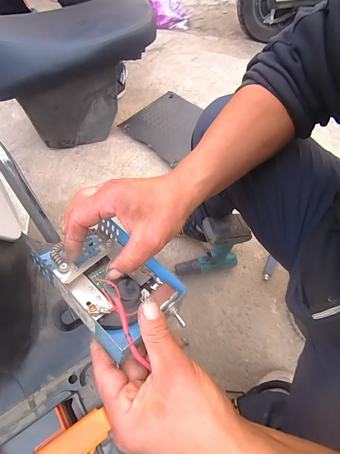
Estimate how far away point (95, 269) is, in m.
0.235
